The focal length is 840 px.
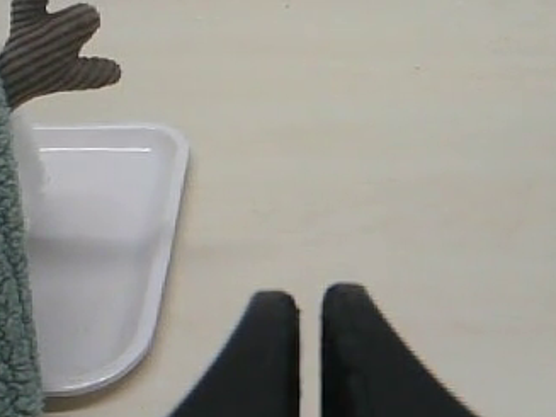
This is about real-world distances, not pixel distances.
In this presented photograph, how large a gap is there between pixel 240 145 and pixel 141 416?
0.193 m

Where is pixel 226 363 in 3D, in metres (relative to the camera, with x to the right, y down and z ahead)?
(-0.006, 0.017, 0.093)

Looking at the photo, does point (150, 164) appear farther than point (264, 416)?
Yes

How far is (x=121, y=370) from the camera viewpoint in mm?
348

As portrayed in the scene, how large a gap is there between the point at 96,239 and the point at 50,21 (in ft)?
0.412

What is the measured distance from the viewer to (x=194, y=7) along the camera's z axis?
643mm

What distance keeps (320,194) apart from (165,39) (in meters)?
0.217

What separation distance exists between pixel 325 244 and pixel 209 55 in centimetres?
21.6

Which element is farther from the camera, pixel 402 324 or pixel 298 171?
pixel 298 171

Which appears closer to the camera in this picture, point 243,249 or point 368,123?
point 243,249

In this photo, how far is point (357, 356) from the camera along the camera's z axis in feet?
0.309

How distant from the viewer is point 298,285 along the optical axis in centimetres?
39.4

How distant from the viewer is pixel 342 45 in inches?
22.99

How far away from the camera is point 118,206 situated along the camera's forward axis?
44.4 cm

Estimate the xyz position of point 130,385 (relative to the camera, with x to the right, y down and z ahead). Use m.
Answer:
(-0.061, 0.072, 0.350)

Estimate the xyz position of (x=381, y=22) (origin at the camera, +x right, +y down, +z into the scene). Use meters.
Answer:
(0.077, -0.137, 0.612)

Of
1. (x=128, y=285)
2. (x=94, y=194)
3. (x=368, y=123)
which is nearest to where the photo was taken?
(x=128, y=285)

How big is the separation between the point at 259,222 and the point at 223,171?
0.167 ft

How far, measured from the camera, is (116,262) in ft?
1.341

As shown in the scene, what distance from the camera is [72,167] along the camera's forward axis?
475 mm

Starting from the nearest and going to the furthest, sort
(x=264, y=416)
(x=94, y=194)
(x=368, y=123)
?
(x=264, y=416)
(x=94, y=194)
(x=368, y=123)

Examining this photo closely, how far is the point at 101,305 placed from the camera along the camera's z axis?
386 millimetres

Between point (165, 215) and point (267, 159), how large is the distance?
3.03 inches
